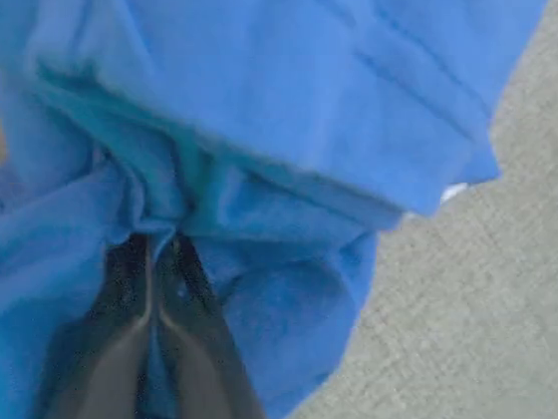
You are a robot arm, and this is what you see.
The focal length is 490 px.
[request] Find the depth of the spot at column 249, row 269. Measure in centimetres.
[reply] 10.6
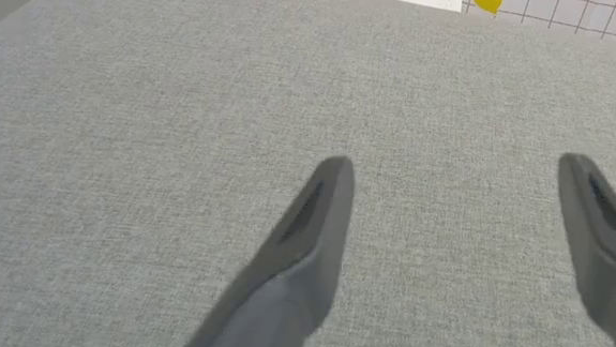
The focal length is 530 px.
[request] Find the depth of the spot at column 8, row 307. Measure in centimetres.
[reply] 21.2
